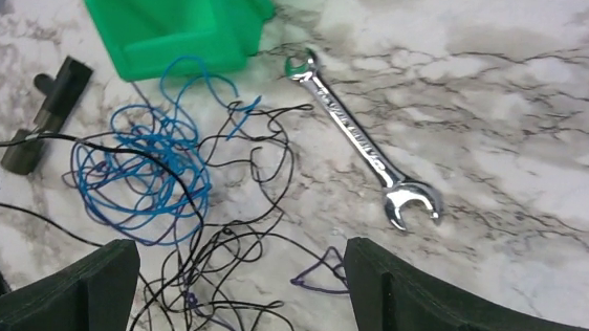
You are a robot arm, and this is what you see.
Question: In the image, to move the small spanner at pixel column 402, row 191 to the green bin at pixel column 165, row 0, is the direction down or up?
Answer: up

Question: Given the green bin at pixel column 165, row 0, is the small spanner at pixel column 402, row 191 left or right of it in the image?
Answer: right

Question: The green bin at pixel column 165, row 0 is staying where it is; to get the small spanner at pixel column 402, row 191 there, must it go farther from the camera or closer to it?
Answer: farther

